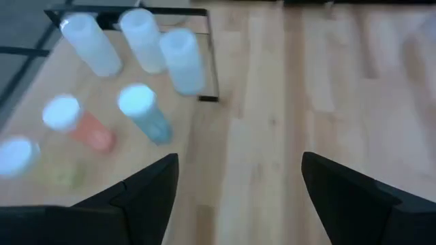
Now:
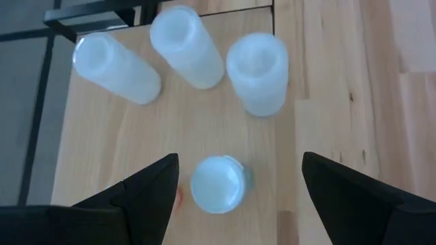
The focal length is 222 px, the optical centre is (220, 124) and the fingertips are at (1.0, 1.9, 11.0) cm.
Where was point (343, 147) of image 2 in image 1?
[263, 158]
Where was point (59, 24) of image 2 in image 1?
[56, 14]
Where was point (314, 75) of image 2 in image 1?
[248, 102]
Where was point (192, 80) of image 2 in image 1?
[143, 64]
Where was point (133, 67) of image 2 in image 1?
[102, 45]
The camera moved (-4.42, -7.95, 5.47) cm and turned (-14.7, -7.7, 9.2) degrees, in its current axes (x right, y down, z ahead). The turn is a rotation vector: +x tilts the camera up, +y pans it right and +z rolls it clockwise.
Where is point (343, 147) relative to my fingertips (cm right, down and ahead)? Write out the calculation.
In image 1: (263, 158)
Lens distortion: small
Without the rotation = (263, 158) rotated by (14.7, 7.7, -9.2) degrees = (295, 91)
Disparity in y = 91 - 147 = -56 px
Pixels from centre = 91 - 124 = -33 px
Depth = (focal length × move down - pixels from centre × move ahead) / disparity = (222 × (-7.95) - (-33) × 5.47) / (-56) = (-1764.9 - (-180.51)) / (-56) = -1584.39 / (-56) = 28.3 cm
Right of the camera ≈ 16.0 cm
Down from the camera ≈ 2.9 cm
Offset = (right, down, depth) - fingertips = (16.0, 2.9, 28.3) - (1.0, 1.9, 11.0) = (15.0, 1.0, 17.3) cm
Between the fingers? no
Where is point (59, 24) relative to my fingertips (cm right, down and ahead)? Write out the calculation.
In image 1: (56, 14)
Lens distortion: small
Without the rotation = (56, 14) rotated by (14.7, 7.7, -9.2) degrees = (57, -23)
Disparity in y = -23 - 24 = -47 px
Pixels from centre = -23 - 124 = -147 px
Depth = (focal length × move down - pixels from centre × move ahead) / disparity = (222 × (-7.95) - (-147) × 5.47) / (-47) = (-1764.9 - (-804.09)) / (-47) = -960.81 / (-47) = 20.4 cm
Right of the camera ≈ -15.0 cm
Down from the camera ≈ -9.4 cm
Offset = (right, down, depth) - fingertips = (-15.0, -9.4, 20.4) - (1.0, 1.9, 11.0) = (-16.0, -11.3, 9.4) cm
Between the fingers? no
